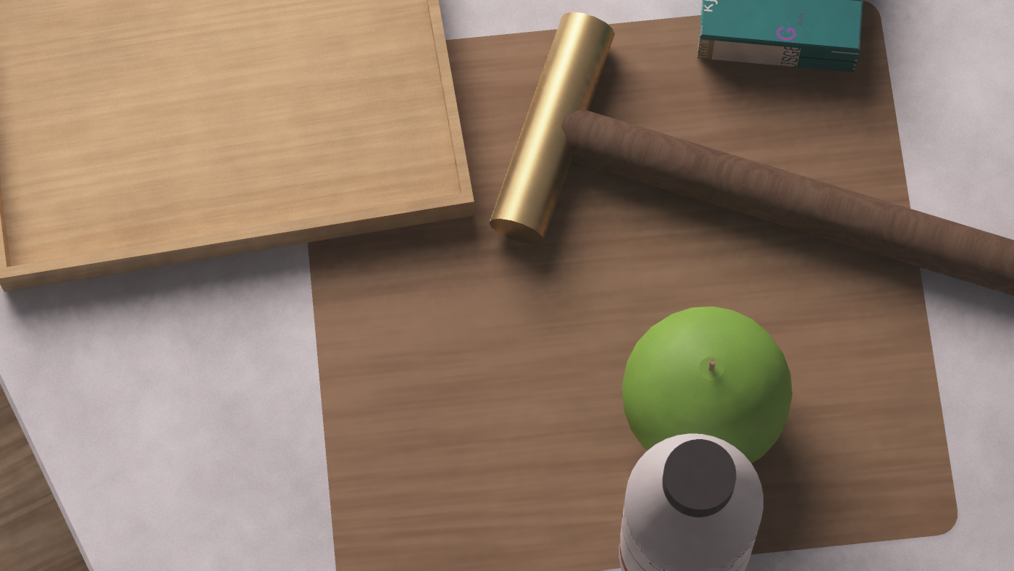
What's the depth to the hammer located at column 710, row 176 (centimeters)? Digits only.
139
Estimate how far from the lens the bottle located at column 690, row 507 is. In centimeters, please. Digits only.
122
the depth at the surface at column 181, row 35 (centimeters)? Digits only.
144
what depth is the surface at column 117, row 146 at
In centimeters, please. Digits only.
142
